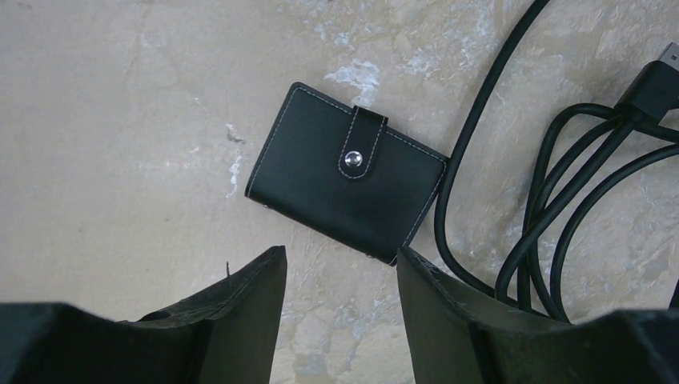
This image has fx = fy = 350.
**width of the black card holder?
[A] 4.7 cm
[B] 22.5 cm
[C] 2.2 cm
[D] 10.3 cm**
[D] 10.3 cm

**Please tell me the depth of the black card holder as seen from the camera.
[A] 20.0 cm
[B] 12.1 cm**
[A] 20.0 cm

